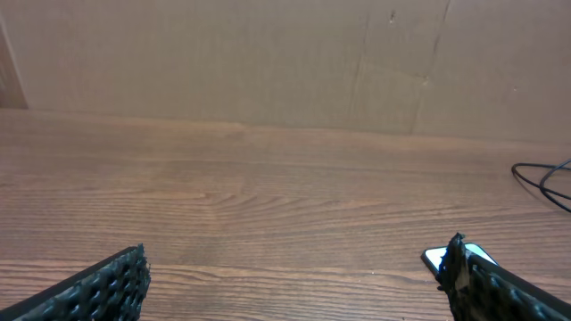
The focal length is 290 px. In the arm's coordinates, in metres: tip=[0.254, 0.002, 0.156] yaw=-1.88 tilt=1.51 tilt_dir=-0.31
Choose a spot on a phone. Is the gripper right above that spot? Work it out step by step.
Phone: at (433, 254)
Where the gripper would land: below the image
Gap right in the image ≈ 0.179 m
Gap up in the image ≈ 0.162 m
Image right, in the arm's axes = (cos(yaw), sin(yaw)) = (cos(-1.88), sin(-1.88)) = (-0.304, -0.953)
Image up, in the arm's axes = (-sin(yaw), cos(yaw)) = (0.953, -0.304)
Move = gap right × image right + gap up × image up = 0.179 × (-0.304, -0.953) + 0.162 × (0.953, -0.304) = (0.100, -0.220) m
New position = tip + move = (0.254, 0.002) + (0.100, -0.220) = (0.354, -0.218) m
Length of the move = √(0.100² + (-0.220)²) = 0.242 m
Lined up (within 0.02 m)? 0.242 ≥ 0.02, so no
